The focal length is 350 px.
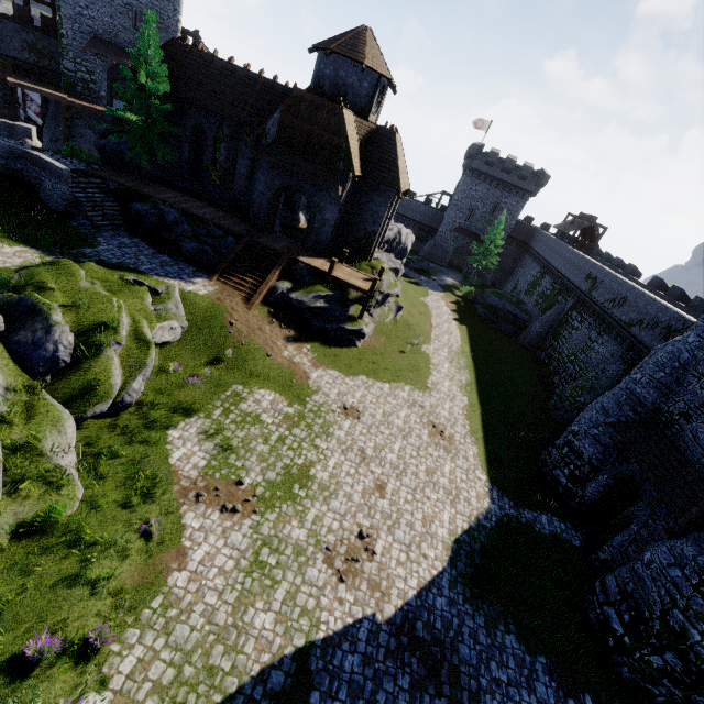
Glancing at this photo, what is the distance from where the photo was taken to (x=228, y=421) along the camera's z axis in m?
15.5

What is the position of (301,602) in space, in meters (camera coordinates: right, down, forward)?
(-1.53, 7.65, 10.77)

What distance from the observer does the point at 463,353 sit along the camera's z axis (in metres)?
30.8

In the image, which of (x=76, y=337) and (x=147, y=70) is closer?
(x=76, y=337)

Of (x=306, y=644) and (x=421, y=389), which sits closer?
(x=306, y=644)

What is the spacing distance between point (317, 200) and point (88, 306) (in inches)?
606

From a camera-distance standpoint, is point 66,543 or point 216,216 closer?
point 66,543

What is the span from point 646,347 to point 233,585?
26.7 metres

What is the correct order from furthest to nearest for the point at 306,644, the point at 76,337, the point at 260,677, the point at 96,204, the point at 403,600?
the point at 96,204, the point at 76,337, the point at 403,600, the point at 306,644, the point at 260,677

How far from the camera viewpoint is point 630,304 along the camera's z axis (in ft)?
85.1

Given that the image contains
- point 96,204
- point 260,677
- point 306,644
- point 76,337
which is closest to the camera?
point 260,677

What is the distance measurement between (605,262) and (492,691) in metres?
42.4

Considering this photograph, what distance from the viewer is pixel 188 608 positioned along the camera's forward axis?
968cm

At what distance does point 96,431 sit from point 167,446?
2.50 metres

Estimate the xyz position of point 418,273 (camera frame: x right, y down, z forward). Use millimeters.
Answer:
(8921, -10543, 47188)

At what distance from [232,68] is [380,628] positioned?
34008mm

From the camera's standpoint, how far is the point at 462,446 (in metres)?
19.9

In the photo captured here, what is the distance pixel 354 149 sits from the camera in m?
23.4

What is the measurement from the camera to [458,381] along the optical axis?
26.2 meters

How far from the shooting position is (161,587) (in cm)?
984

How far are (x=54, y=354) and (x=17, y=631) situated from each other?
26.7 feet

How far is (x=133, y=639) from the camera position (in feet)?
28.8

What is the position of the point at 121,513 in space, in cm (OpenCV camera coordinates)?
(-703, 492, 1074)
